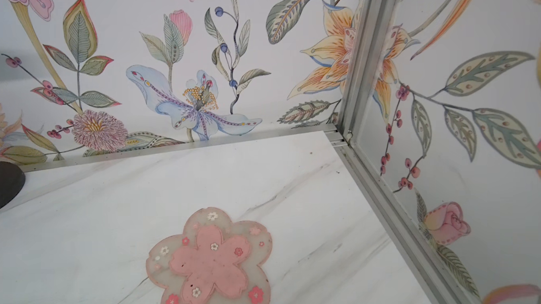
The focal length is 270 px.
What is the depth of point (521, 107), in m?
0.251
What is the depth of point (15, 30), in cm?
36.3
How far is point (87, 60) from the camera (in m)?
0.402
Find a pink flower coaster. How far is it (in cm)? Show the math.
Location: (203, 264)
Edges: (155, 284), (269, 254)
Span in pixels = sqrt((269 - 155)^2 + (284 - 254)^2) = 118 px
True span: about 13.6 cm
Distance = focal length * true span / span in pixels = 270 * 13.6 / 118 = 31.1 cm
